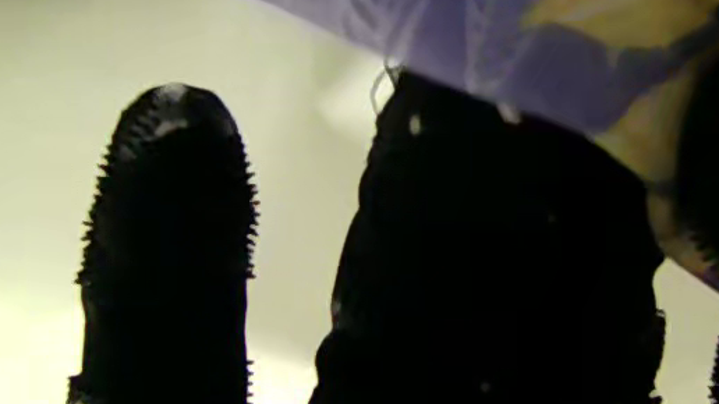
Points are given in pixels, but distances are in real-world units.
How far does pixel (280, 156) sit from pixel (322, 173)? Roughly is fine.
Approximately 0.04 m.
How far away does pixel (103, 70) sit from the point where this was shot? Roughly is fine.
It's about 0.56 m away.
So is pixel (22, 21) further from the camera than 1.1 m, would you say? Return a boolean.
False
